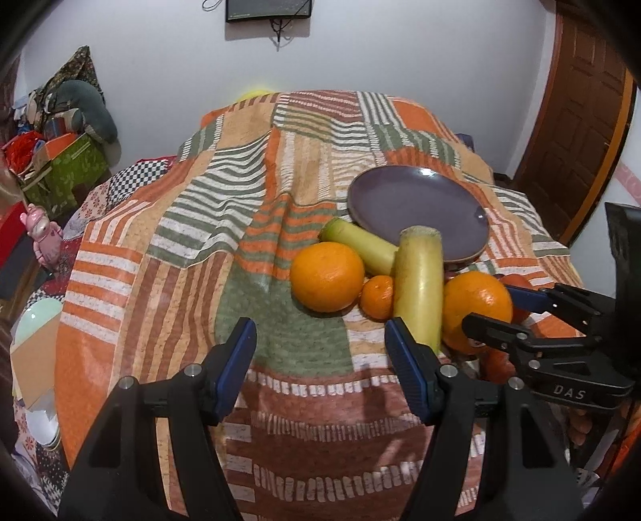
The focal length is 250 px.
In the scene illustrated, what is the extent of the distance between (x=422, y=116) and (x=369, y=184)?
0.431 metres

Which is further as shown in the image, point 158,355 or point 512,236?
point 512,236

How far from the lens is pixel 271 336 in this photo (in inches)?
7.16

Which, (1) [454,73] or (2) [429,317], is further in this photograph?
(1) [454,73]

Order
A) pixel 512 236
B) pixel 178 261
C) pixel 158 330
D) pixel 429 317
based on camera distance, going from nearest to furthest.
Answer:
pixel 429 317
pixel 158 330
pixel 178 261
pixel 512 236

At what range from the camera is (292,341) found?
18.6 cm

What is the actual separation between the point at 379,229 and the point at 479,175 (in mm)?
404

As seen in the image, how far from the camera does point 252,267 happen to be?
22.9 centimetres

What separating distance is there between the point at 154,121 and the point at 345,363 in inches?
57.74

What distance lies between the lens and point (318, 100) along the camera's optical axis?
19.74 inches

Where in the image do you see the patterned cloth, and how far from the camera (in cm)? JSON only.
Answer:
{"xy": [168, 225], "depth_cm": 23.4}

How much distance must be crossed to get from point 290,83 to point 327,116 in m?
0.823

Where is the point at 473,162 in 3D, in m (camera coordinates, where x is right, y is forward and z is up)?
(0.363, 0.475, 0.229)

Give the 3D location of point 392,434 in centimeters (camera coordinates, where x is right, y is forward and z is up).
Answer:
(4.7, 12.7, -11.6)

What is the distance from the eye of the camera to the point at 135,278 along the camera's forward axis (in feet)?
0.631

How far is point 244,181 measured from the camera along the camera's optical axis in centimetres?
35.3

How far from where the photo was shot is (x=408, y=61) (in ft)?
3.200

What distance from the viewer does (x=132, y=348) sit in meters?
0.162
